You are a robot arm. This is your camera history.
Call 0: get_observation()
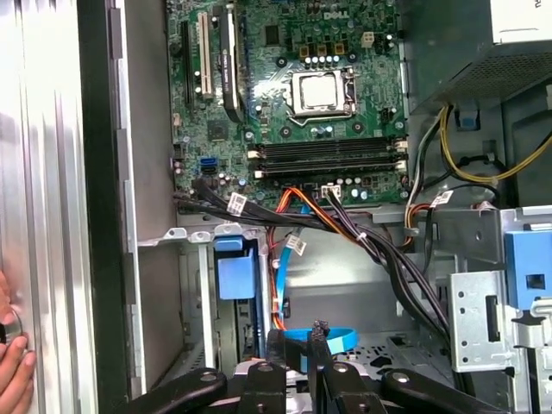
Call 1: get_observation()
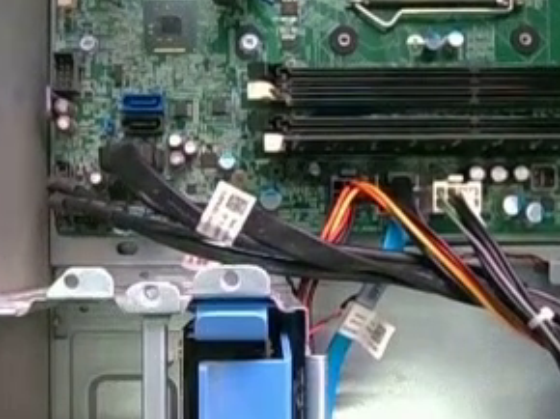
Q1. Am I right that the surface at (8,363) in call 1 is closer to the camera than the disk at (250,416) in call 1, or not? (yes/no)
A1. no

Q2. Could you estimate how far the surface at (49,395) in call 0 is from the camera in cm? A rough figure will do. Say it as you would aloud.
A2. thirty-eight centimetres

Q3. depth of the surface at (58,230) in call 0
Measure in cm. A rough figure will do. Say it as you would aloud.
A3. thirty-eight centimetres

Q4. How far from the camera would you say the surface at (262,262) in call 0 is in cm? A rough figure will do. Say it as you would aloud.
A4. twenty-three centimetres

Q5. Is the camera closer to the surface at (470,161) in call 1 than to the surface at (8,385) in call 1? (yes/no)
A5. no

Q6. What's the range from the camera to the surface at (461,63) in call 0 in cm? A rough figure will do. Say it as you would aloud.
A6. twenty-five centimetres

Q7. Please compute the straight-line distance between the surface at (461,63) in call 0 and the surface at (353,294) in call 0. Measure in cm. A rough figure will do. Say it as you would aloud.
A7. twenty-four centimetres

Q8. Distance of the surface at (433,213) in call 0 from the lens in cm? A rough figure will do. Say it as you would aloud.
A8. twenty-nine centimetres

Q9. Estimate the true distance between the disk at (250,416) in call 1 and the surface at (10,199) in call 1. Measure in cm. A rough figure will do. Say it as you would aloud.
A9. thirteen centimetres

